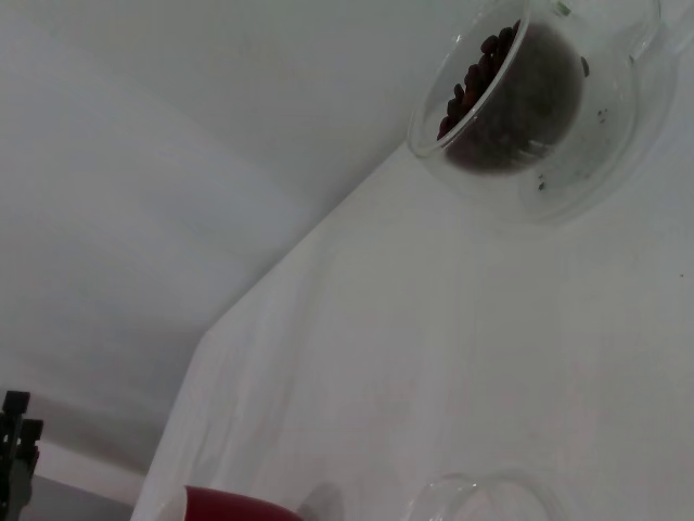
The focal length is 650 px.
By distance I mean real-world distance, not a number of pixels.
Tell me the distance between the spot at pixel <450, 94> and the spot at pixel <184, 43>. No need to be exact.
12 in.
Tell me the distance between the spot at pixel <177, 150> and the spot at pixel <228, 87>. No need to be exact.
5 in.
Tell me the distance between the spot at pixel <513, 244> and the spot at pixel <414, 487>. No need to be exact.
5 in.
What depth would a depth sensor at the camera report for the spot at pixel <450, 94>? No need to be exact.
13 in.
What's the camera depth reading for the spot at pixel <604, 206>? No need to be exact.
12 in.
Estimate depth: the spot at pixel <513, 244>. No need to be exact.
14 in.
I wonder if the spot at pixel <414, 487> is further away from the camera than the spot at pixel <184, 43>.
No.
